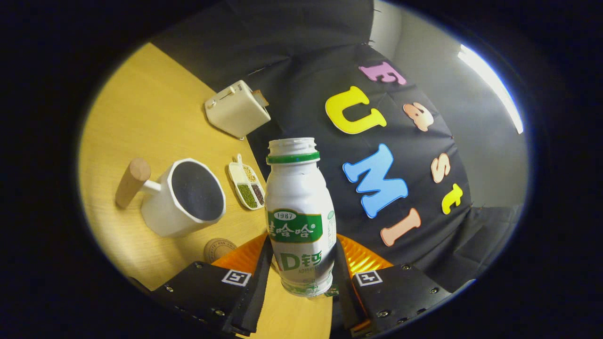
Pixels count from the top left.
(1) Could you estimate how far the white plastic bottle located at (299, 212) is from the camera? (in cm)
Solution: It's 9.4 centimetres away.
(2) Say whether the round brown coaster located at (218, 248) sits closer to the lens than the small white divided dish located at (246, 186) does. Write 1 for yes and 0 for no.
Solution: 1
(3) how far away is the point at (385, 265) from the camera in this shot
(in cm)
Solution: It's about 7.5 centimetres away.
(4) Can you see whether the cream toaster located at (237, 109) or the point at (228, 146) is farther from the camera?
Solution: The point at (228, 146), it's more distant.
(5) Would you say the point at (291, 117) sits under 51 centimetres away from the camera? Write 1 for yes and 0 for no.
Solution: 0
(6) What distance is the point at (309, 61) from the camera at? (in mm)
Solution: Looks like 865 millimetres.
